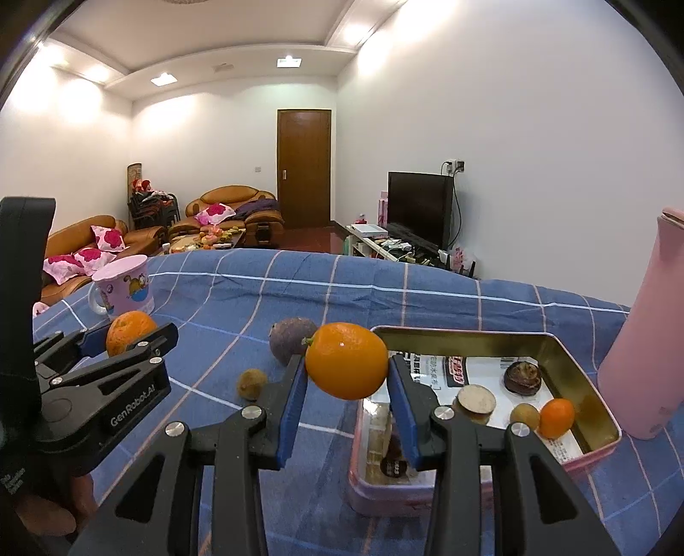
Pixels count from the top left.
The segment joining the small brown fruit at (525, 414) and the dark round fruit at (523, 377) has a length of 1.9 inches.
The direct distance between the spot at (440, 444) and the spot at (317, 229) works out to 174.4 inches.
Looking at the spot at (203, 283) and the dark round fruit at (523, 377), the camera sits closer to the dark round fruit at (523, 377).
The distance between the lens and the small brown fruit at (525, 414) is 6.1 inches.
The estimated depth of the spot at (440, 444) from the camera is 2.5 inches.
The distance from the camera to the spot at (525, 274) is 41.3 inches.
